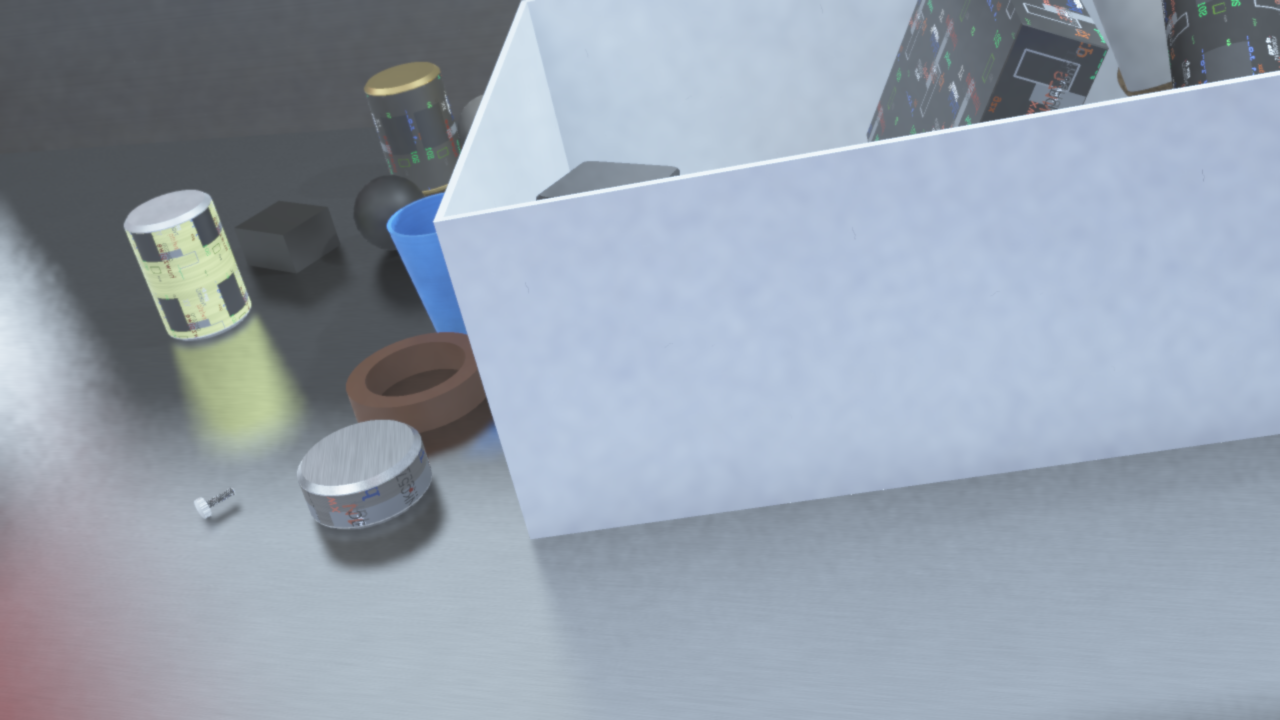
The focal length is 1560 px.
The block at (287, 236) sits 139.1 cm from the camera.
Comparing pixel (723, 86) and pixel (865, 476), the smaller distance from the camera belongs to pixel (865, 476).
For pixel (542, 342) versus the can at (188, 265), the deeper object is the can at (188, 265).
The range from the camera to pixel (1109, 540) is 85.1 cm.
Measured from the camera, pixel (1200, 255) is 84.6 cm away.
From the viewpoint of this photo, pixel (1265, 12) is 90.4 cm away.
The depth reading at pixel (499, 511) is 100.2 cm.
